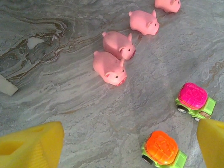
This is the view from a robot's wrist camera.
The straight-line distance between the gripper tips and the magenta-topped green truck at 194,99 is 11.8 cm.
